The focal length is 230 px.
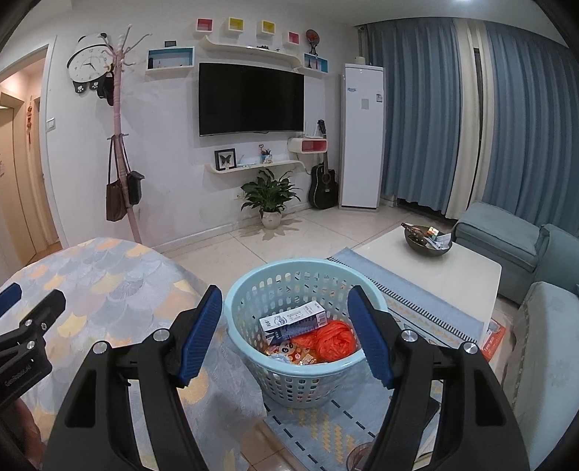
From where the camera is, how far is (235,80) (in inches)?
61.08

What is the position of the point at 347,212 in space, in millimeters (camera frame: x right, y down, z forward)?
(671, -270, 2583)

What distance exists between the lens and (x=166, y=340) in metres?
0.070

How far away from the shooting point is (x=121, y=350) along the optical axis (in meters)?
0.064

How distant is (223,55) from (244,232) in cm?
164.4

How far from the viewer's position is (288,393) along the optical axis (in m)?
0.313

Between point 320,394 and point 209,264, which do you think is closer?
point 320,394

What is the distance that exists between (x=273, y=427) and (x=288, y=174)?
2.226m

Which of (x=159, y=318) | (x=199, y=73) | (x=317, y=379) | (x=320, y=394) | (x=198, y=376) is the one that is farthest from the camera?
(x=199, y=73)

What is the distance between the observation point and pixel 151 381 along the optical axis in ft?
0.168

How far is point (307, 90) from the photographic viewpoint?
209.2cm

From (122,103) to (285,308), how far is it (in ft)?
5.839

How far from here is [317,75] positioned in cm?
208.5

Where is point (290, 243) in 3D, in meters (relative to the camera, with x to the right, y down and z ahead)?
(0.008, 0.068, 1.914)

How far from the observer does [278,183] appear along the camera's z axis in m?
2.036

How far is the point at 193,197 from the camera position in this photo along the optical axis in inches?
70.15

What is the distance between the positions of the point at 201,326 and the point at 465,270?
3.674 feet

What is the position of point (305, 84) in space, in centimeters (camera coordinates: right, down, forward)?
(18.0, -161.5, 204.9)

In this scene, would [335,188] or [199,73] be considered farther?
[335,188]

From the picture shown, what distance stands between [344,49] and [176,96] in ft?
7.179

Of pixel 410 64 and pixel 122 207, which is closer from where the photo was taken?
pixel 122 207

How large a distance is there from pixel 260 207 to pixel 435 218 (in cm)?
206.9

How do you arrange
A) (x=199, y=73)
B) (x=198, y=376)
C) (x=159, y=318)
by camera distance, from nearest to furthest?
1. (x=198, y=376)
2. (x=159, y=318)
3. (x=199, y=73)
